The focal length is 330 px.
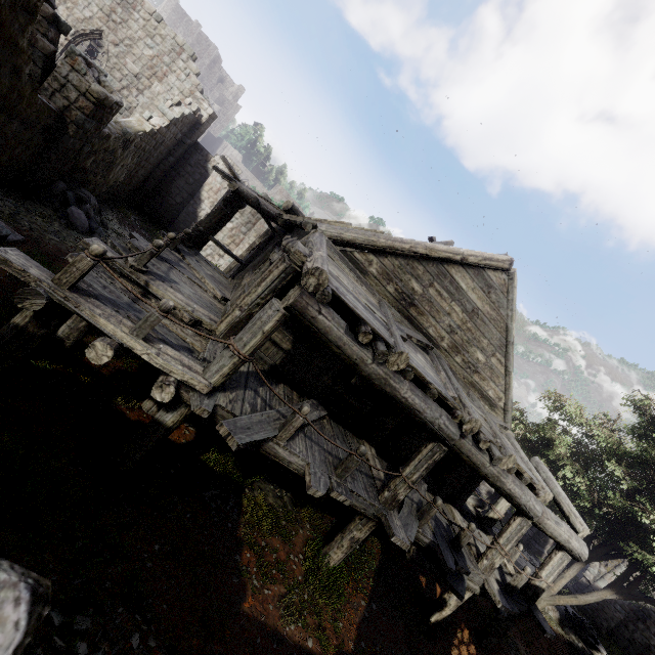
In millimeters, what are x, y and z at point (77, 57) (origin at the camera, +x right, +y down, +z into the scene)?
(-7766, -8369, 10164)

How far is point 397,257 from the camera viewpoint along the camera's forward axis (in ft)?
26.3

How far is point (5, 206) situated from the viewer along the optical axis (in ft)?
31.6

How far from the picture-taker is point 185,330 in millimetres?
6551

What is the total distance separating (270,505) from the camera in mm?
7742

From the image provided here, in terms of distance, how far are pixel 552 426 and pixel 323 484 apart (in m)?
15.0

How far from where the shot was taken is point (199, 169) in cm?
2131

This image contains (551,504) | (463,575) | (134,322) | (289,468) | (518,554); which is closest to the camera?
(134,322)

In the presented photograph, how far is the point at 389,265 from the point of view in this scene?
26.5 feet

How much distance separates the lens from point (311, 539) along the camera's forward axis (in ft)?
25.5

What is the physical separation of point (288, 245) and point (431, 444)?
559 centimetres

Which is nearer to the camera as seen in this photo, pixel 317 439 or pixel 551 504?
pixel 317 439

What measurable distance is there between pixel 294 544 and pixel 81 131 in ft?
46.3

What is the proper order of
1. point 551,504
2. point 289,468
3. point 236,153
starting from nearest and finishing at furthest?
point 289,468
point 551,504
point 236,153

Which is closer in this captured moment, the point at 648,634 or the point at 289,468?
the point at 289,468

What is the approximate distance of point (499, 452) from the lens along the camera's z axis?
7.49 m

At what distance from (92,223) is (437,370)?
13834 mm

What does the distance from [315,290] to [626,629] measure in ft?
102

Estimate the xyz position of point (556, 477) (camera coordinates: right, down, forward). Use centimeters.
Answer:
(1081, 709, 1548)

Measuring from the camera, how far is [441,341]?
29.6ft

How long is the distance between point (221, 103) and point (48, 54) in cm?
7790

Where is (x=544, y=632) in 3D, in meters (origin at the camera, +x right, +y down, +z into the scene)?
(5.81, 8.16, 8.75)

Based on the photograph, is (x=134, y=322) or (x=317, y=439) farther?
(x=317, y=439)
